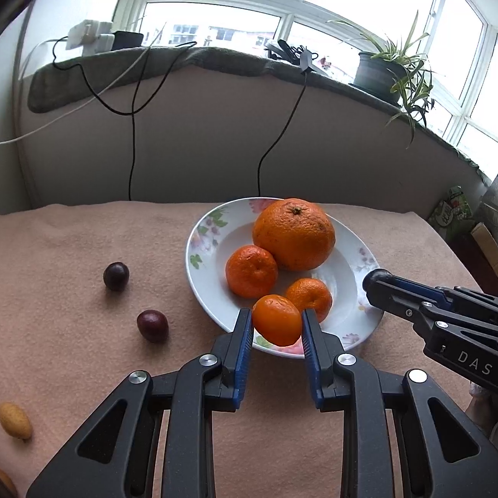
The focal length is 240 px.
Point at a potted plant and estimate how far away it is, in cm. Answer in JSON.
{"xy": [382, 73], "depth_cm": 37.3}
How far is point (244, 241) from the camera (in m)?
0.226
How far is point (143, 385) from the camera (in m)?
0.059
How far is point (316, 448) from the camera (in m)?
0.114
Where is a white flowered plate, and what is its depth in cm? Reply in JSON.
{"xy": [205, 245], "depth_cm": 19.1}
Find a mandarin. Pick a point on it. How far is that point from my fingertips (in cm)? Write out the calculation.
Where the fingertips would meet: pixel (276, 316), depth ≈ 13.1 cm
Mandarin: pixel (277, 320), depth ≈ 10.6 cm
Forward = object depth - fingertip depth = 10.6 - 13.1 = -2.5 cm
Right of the fingertips ≈ 0.0 cm
Down from the fingertips ≈ -0.5 cm
Straight-line distance = sqrt(forward^2 + right^2 + down^2) = sqrt((-2.5)^2 + 0.0^2 + (-0.5)^2) = 2.5 cm
